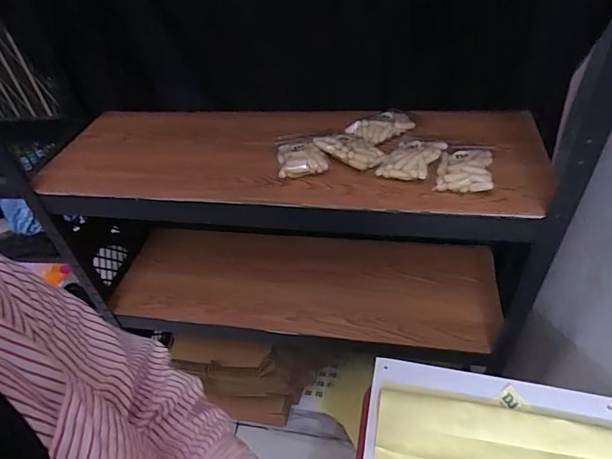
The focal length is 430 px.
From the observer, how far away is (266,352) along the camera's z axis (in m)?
1.064

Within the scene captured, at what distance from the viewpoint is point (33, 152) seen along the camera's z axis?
987mm

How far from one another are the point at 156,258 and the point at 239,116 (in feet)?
1.507

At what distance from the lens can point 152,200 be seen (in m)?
0.727

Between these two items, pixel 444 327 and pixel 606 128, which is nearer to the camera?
pixel 606 128

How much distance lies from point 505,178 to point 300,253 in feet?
2.019

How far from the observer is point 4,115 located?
950 millimetres

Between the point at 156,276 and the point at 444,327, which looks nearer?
the point at 444,327

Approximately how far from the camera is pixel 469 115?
82.7 centimetres

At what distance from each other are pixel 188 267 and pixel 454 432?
75.4cm

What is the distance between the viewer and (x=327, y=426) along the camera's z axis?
1.174 metres

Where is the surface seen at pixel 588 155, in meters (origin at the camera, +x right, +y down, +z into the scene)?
(0.346, -0.091, 0.522)

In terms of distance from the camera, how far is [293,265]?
112.8 centimetres

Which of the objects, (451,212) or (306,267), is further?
(306,267)

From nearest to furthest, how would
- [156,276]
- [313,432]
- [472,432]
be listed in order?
[472,432] → [156,276] → [313,432]

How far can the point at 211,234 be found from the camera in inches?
48.23

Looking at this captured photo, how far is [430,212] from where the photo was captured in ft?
2.085

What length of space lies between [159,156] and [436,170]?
526mm

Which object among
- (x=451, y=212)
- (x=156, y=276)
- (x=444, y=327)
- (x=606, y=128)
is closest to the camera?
(x=606, y=128)

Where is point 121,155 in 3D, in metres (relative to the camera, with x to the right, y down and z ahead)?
(-0.370, -0.149, 0.856)

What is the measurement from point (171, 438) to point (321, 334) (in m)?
0.629

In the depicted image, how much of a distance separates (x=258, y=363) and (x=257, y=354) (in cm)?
2.5

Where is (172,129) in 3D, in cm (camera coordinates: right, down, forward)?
(-29.2, -21.8, 93.1)
